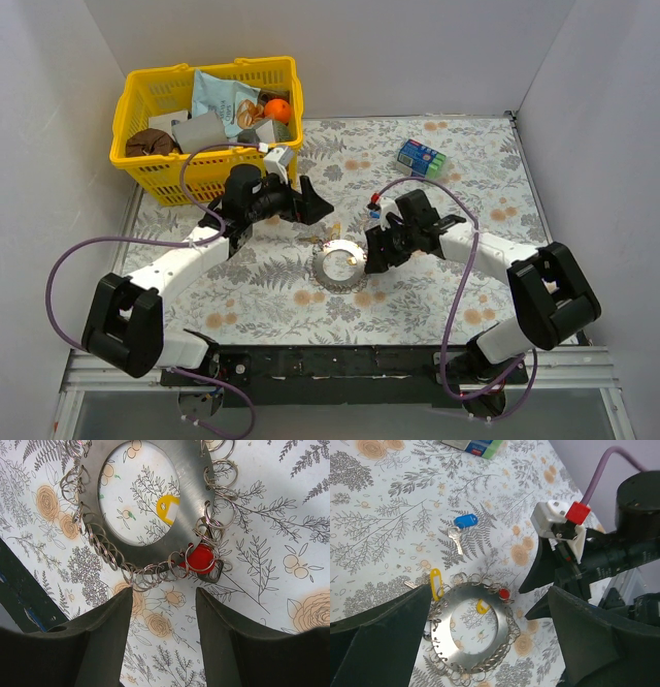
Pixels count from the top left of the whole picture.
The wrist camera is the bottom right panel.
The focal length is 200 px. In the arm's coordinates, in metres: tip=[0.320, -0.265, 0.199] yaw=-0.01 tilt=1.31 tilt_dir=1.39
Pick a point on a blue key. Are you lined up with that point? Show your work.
Blue key: at (465, 521)
Where the gripper would land, going straight down: (423, 616)
Error right in the picture ~ 0.050 m
Error up in the picture ~ 0.172 m
Picture right, in the arm's axes = (cos(yaw), sin(yaw)) = (cos(-0.01), sin(-0.01)) = (1.000, -0.010)
Picture up, in the arm's axes = (-sin(yaw), cos(yaw)) = (0.010, 1.000)
Move = error right * picture right + error up * picture up = 0.050 * (1.000, -0.010) + 0.172 * (0.010, 1.000) = (0.052, 0.171) m
Target = tip + move = (0.320, -0.265) + (0.052, 0.171) = (0.372, -0.094) m
Length of the move = sqrt(0.052**2 + 0.171**2) = 0.179 m
Lined up (within 0.02 m)? 0.179 >= 0.02, so no
